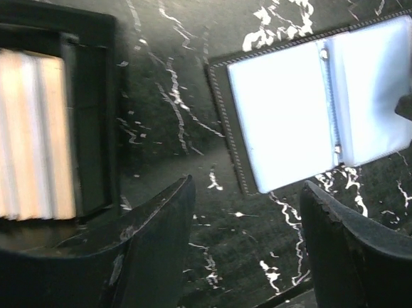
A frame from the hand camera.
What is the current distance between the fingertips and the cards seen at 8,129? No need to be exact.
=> 11 cm, roughly.
